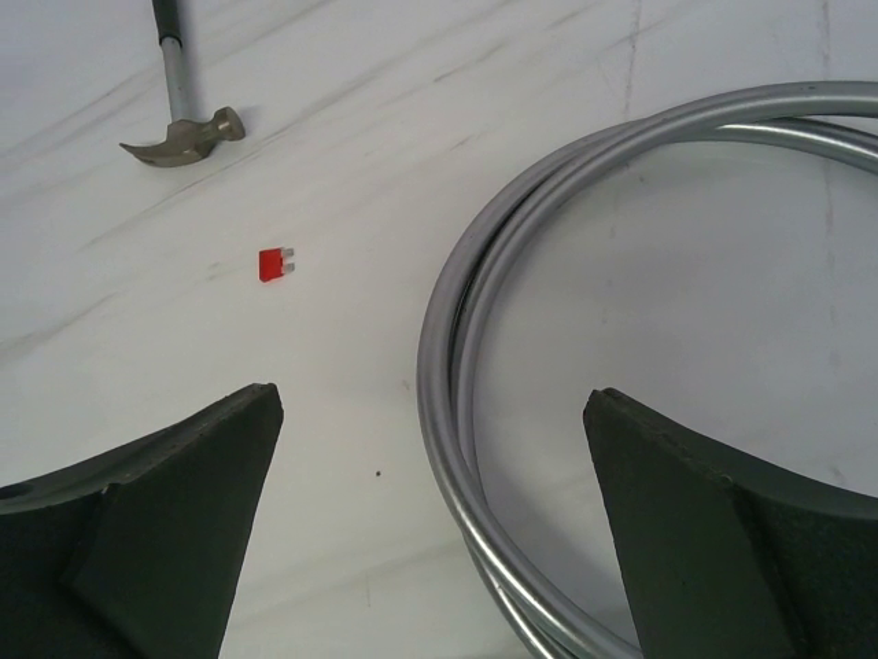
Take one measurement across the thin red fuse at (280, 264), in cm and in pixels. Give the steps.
Actual size ≈ 2.1 cm
Opposite edges: (259, 264), (294, 264)
Size in pixels = 294 − 259 = 35 px
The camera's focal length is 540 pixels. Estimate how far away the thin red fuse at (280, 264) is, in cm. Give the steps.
Distance from the camera = focal length × actual size ÷ size in pixels = 540 × 2.1 ÷ 35 = 32.4 cm
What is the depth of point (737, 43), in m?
0.28
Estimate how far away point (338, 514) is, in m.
0.25
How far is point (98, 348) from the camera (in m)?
0.32
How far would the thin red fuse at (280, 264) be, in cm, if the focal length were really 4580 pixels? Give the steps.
Distance from the camera = focal length × actual size ÷ size in pixels = 4580 × 2.1 ÷ 35 = 274.8 cm
